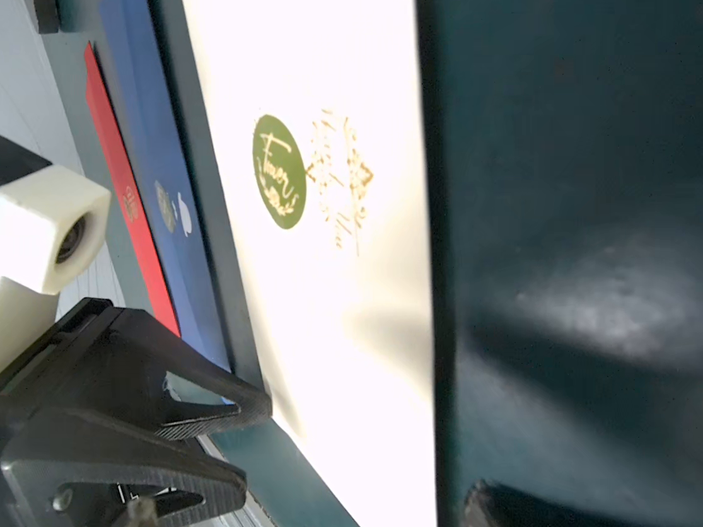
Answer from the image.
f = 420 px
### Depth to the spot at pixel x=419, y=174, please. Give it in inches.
3.3 inches

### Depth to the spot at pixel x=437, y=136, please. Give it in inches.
3.1 inches

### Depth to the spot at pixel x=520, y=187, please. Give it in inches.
2.7 inches

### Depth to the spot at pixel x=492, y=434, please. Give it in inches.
3.4 inches

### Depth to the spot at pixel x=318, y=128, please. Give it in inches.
4.1 inches

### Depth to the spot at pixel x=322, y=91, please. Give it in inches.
3.9 inches

